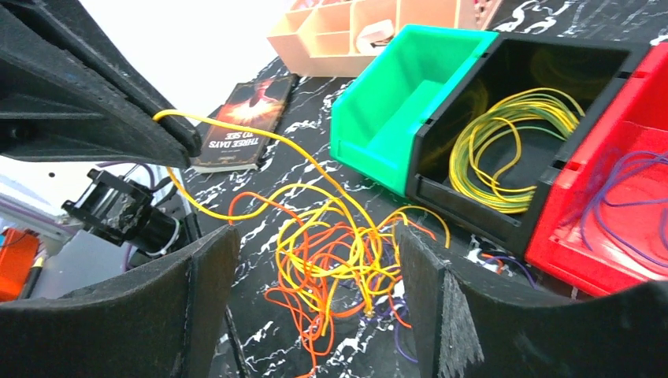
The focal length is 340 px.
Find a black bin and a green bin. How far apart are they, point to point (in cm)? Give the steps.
Black bin: at (580, 67), depth ~ 29.3 cm
Green bin: at (388, 102), depth ~ 43.4 cm
Difference in the image plane ~ 14.5 cm
Depth difference = 43.4 - 29.3 = 14.1 cm
Straight-line distance = sqrt(difference in the image plane**2 + depth difference**2) = sqrt(14.5**2 + 14.1**2) = 20.2 cm
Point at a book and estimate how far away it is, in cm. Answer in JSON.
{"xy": [254, 106], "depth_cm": 62.7}
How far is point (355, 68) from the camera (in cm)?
53.0
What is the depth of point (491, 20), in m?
0.469
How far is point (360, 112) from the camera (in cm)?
41.1
